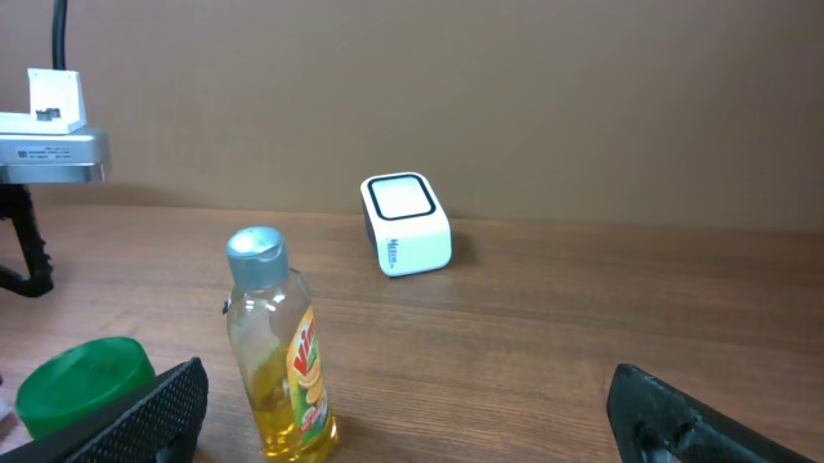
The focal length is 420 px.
**Question:** As seen in the photo, which lies farther from the camera: the bottle located at (271,317) or the white barcode scanner located at (407,223)?
**Answer:** The white barcode scanner

**Question:** What does the white barcode scanner located at (407,223) measure across? Round it.
**Answer:** 4 in

